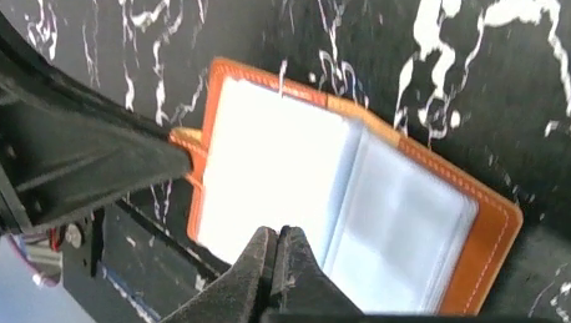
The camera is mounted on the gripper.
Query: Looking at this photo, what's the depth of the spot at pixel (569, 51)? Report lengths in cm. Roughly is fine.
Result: 17 cm
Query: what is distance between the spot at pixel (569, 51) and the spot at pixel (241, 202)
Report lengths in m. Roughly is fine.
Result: 0.16 m
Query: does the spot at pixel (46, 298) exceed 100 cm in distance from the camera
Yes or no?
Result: no
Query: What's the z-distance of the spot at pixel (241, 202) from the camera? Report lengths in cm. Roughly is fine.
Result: 27 cm
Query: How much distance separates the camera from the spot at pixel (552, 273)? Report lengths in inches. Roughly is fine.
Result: 8 in
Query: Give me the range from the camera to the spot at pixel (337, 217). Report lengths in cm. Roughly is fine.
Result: 23 cm
